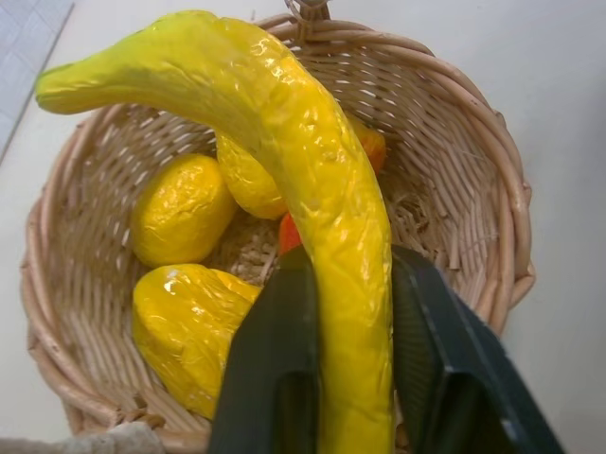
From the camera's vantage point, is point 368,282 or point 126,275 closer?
point 368,282

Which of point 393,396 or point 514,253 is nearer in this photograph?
point 393,396

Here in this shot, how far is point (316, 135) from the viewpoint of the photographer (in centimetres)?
8.0

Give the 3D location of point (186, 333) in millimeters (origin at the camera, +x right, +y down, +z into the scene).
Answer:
(-49, 44, 157)

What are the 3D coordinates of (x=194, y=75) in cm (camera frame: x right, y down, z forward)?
(-2.6, -3.7, 8.9)

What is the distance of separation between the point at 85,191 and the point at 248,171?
0.279 feet

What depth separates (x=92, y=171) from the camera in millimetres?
193

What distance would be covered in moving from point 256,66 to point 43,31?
1.177 ft

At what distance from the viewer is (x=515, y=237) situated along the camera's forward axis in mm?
140

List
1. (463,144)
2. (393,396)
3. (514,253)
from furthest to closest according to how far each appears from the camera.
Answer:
(463,144)
(514,253)
(393,396)

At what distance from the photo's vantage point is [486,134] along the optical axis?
158 millimetres

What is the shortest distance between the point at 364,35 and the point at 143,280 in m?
0.159

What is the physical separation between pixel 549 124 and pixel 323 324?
0.246m

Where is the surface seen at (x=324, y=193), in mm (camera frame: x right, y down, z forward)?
(4, -7, 78)

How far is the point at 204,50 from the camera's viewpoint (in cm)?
8.7

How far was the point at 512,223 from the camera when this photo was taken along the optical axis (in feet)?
0.465

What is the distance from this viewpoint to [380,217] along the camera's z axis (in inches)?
3.06

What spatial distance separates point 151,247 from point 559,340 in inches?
8.46

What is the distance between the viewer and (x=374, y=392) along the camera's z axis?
70 millimetres

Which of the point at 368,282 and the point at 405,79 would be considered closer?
the point at 368,282

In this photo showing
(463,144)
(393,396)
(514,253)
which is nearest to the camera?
(393,396)

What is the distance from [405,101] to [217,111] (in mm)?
136

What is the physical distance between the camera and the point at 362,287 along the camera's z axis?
0.073 metres
